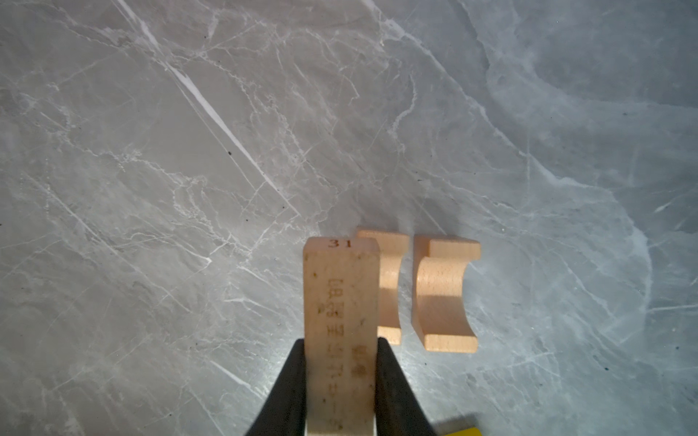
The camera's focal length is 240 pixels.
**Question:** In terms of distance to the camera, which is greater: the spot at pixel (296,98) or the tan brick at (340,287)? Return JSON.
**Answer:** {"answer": "spot at pixel (296,98)"}

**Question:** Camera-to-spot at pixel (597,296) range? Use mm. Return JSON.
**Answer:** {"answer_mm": 164}

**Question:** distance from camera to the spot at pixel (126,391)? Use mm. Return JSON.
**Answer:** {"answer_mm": 174}

